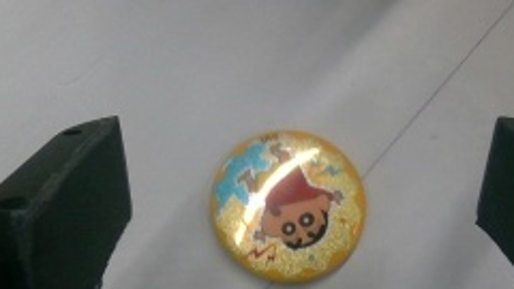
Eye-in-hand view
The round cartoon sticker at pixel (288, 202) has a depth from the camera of 130 mm.
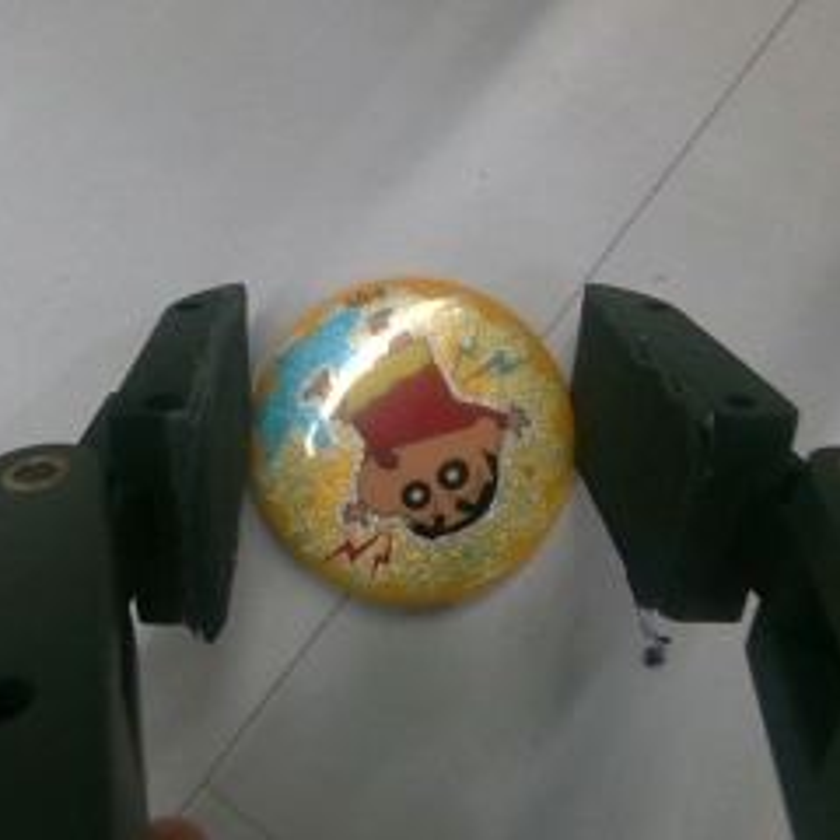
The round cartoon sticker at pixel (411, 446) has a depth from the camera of 92 mm.
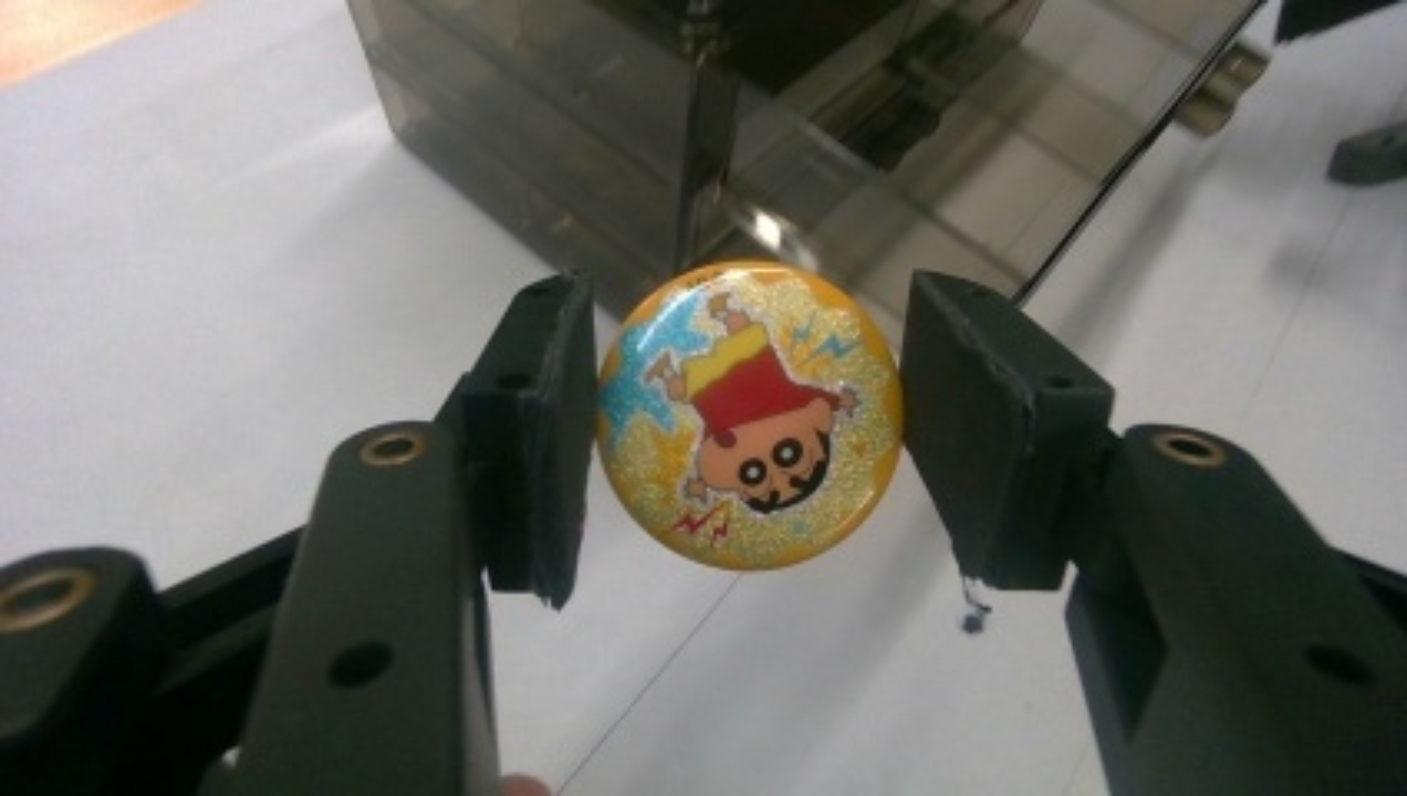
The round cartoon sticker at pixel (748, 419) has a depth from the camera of 91 mm.
